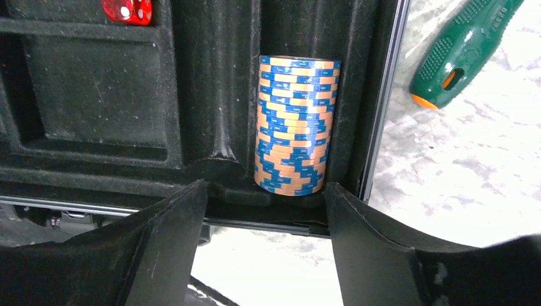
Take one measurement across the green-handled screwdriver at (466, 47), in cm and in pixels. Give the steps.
Physical size: about 2.6 cm
Opposite edges: (442, 29), (485, 62)
Size in pixels = sqrt((485 - 442)^2 + (62 - 29)^2) = 54 px
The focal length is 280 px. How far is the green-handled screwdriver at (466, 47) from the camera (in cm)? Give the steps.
Distance = focal length * physical size / size in pixels = 280 * 2.6 / 54 = 13.5 cm
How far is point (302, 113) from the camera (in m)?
0.13
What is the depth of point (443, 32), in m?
0.13
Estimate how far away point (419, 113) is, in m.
0.17
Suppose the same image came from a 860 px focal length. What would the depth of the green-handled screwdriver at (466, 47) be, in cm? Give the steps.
Distance = focal length * physical size / size in pixels = 860 * 2.6 / 54 = 41.4 cm
